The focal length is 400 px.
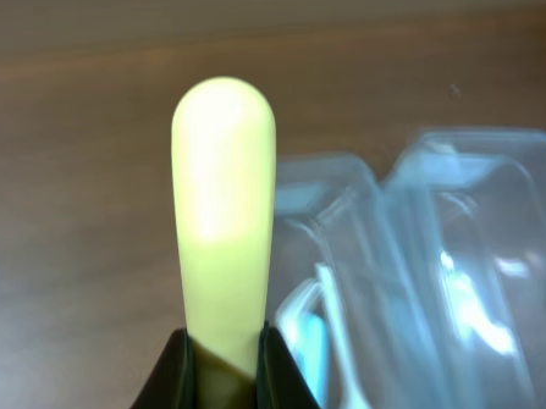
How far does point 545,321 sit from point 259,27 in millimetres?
410

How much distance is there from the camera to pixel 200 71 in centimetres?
41.6

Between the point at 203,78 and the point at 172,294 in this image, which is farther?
the point at 203,78

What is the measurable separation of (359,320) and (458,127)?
248 mm

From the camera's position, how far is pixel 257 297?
0.081 meters

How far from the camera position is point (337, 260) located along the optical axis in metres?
0.372

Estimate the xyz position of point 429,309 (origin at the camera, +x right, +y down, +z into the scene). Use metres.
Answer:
(0.140, 0.095, 0.375)

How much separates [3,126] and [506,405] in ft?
1.695

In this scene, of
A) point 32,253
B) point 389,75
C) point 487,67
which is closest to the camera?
point 32,253

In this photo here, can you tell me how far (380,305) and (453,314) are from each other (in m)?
0.070

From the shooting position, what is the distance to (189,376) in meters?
0.070

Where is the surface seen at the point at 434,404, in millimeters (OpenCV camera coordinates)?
(134, 168, 345)

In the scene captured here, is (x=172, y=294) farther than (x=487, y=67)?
No

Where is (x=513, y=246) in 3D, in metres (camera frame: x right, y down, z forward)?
(0.237, 0.041, 0.418)

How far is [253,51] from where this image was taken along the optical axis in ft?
1.443

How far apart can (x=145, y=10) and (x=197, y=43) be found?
7.1 centimetres

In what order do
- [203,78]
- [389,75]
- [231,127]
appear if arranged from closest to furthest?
1. [231,127]
2. [203,78]
3. [389,75]

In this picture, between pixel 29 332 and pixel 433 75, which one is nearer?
pixel 29 332

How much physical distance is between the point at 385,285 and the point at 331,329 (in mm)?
67

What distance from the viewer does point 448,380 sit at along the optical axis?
0.355 meters

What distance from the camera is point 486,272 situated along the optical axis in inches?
15.78

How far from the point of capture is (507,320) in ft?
1.271

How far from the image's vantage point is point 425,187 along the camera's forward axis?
1.380ft
